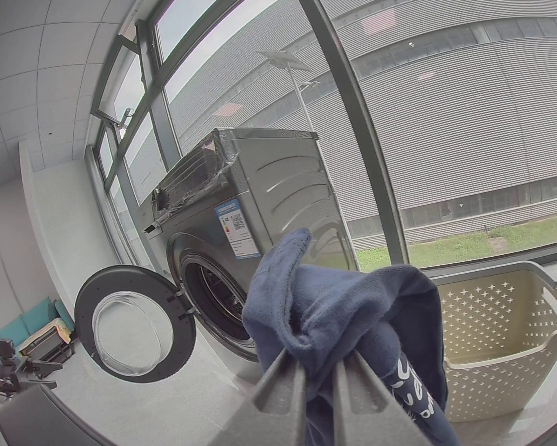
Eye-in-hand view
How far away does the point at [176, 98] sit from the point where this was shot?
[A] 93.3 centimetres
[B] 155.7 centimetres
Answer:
[B]
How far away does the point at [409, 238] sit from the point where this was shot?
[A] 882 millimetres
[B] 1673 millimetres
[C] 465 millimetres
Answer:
[A]
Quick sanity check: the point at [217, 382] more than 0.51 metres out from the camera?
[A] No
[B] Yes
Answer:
[B]
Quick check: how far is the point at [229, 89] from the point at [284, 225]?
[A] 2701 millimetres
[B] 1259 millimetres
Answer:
[B]
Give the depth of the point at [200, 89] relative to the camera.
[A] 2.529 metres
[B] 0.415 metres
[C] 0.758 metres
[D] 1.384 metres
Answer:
[D]
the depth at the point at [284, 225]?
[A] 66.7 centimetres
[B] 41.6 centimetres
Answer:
[B]
